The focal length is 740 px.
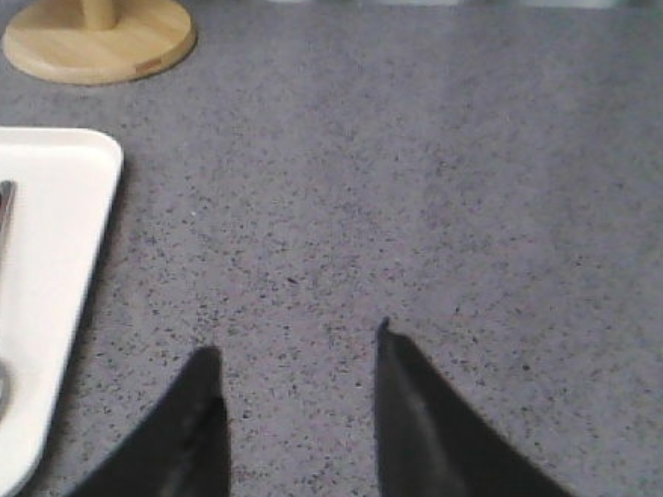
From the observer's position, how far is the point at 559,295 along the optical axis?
1.347 ft

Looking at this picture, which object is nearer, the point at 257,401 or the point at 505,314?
the point at 257,401

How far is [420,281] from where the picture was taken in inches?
16.17

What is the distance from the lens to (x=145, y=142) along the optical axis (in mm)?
489

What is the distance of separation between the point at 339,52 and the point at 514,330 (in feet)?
0.984

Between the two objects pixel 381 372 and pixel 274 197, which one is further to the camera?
pixel 274 197

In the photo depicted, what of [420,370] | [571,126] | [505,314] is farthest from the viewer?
[571,126]

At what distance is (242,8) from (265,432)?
42.8 cm

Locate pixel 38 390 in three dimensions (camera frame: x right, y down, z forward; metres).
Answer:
(-0.133, 0.064, 0.339)

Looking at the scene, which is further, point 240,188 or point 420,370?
point 240,188

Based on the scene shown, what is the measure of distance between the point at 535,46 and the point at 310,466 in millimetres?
433

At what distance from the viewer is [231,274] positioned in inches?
15.92

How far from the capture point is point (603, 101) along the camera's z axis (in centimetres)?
56.3

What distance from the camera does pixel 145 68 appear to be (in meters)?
0.546

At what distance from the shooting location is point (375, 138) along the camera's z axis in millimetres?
509

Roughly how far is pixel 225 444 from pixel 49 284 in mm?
316

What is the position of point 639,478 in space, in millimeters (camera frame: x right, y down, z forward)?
(130, 96, 334)

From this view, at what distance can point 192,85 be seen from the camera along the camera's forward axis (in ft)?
1.791

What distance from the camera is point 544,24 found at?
2.135ft

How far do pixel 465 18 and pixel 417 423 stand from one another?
2.021 ft

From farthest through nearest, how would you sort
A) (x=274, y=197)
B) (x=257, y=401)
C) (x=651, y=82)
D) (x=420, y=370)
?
1. (x=651, y=82)
2. (x=274, y=197)
3. (x=257, y=401)
4. (x=420, y=370)

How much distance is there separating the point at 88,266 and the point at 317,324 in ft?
0.401

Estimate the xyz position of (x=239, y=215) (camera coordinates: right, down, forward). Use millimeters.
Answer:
(-55, -20, 440)
